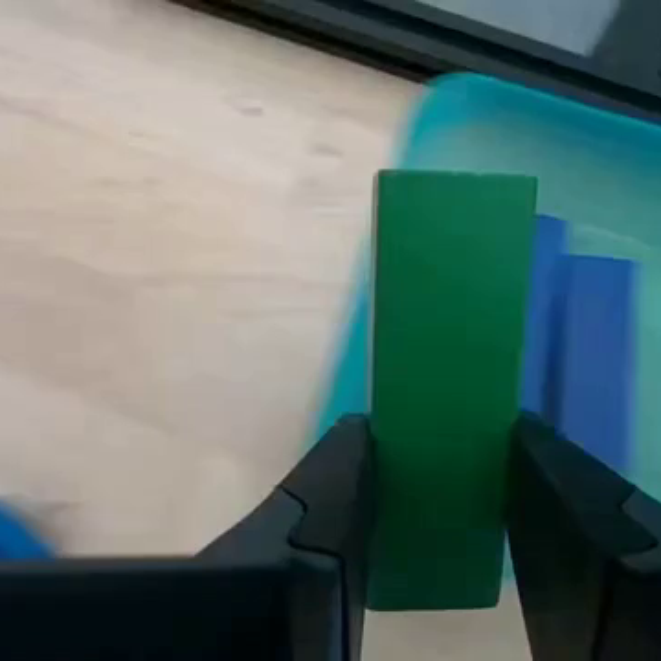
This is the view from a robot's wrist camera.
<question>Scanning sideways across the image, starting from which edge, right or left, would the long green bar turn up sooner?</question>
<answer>Right.</answer>
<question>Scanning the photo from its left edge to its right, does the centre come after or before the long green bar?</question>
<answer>Before.</answer>
